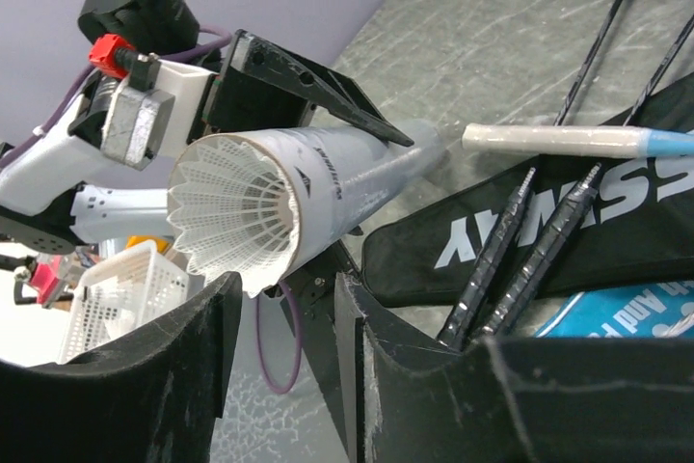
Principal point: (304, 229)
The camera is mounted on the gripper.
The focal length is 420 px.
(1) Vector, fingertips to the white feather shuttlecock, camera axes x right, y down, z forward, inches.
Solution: (-1.0, -1.2, 1.4)
